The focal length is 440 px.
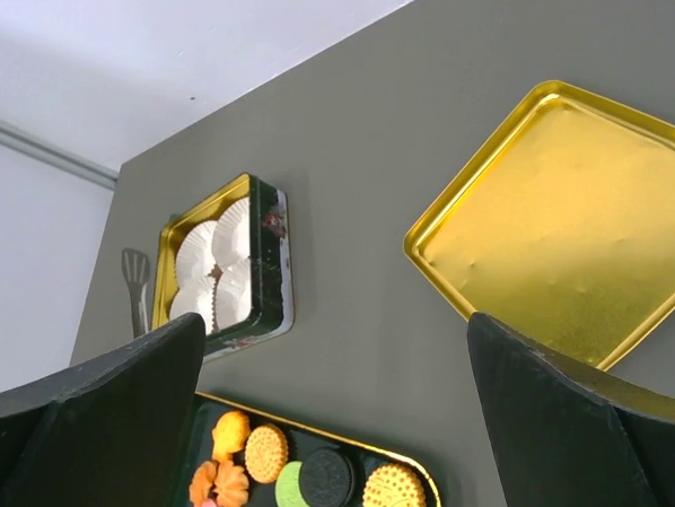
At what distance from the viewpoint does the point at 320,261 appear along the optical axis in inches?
17.42

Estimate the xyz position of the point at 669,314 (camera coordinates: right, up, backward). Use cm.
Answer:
(19.1, -3.5, -24.6)

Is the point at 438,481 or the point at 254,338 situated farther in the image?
the point at 254,338

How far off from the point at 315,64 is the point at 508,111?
281 mm

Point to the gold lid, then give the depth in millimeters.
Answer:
(572, 213), 298 millimeters

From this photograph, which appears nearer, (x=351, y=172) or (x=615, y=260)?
(x=615, y=260)

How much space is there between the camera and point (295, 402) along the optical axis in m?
0.407

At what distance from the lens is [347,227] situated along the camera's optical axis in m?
0.433

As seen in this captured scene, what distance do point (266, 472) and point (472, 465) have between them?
0.183 metres

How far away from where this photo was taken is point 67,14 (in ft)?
1.758

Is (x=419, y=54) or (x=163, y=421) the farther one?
(x=419, y=54)

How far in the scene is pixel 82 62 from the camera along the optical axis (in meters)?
0.611

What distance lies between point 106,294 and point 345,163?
0.500m

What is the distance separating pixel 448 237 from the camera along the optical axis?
35.3cm

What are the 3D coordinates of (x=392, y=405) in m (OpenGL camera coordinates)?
(0.043, -0.119, -0.343)

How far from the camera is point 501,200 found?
0.334 metres

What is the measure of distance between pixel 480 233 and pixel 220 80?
45.5 cm

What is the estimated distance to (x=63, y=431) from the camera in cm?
7.4
